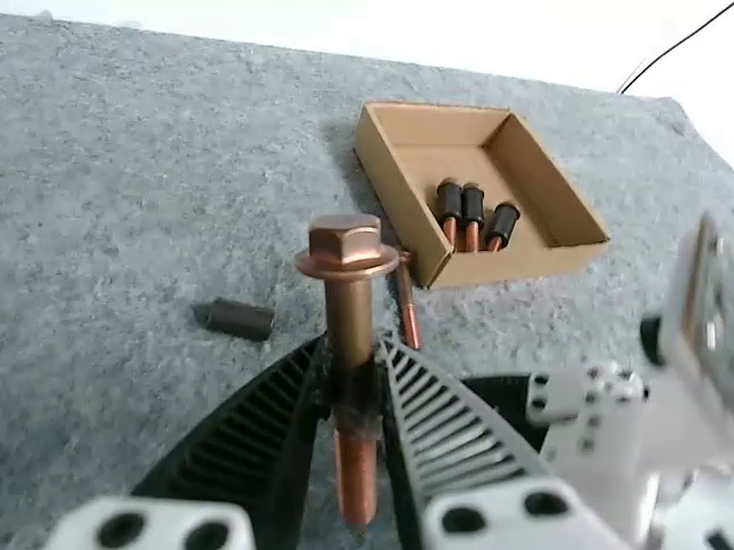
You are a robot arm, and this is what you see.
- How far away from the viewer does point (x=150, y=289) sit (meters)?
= 0.293
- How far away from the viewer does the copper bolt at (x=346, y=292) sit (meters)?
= 0.108
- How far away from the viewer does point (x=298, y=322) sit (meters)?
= 0.307
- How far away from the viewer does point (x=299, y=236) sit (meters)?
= 0.349
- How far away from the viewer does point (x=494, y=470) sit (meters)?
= 0.079
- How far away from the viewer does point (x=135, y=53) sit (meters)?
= 0.423
